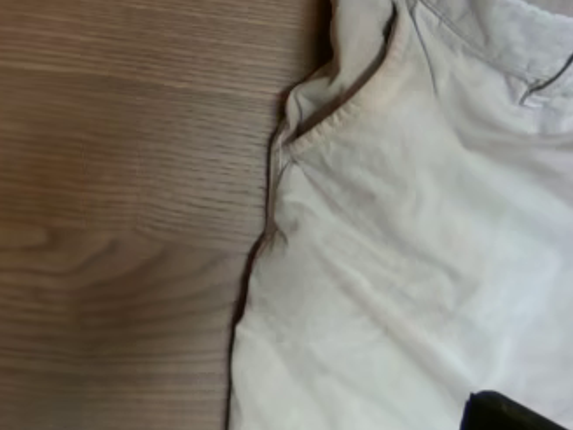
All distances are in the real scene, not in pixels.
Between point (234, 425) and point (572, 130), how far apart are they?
26.3 centimetres

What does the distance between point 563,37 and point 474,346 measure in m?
0.188

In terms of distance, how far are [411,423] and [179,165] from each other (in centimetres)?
20.4

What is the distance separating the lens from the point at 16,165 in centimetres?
30.2

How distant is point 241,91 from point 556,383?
254 millimetres

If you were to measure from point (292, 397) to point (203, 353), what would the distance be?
5.8 cm

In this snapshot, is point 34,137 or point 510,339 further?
point 510,339

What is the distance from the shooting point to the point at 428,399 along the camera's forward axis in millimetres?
351

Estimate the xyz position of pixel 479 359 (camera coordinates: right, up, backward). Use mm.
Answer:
(111, -85, -356)

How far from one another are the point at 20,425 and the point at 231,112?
0.714 feet

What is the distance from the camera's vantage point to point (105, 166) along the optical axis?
312mm

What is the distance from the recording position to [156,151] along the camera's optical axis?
1.039 feet

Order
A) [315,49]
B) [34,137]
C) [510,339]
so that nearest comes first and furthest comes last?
1. [34,137]
2. [315,49]
3. [510,339]

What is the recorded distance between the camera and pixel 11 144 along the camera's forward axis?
301 mm

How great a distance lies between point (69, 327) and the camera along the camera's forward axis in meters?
0.310

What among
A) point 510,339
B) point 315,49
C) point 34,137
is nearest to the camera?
point 34,137

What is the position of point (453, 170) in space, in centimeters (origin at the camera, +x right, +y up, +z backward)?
(9.5, 2.6, -35.0)

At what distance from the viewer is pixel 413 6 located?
1.122 ft

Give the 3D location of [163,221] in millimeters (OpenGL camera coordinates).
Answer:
(-71, -4, -319)

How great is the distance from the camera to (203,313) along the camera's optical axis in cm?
32.5

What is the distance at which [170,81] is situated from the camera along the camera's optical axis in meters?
0.317

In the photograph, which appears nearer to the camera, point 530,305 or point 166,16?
point 166,16

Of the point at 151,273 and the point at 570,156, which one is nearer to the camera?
the point at 151,273
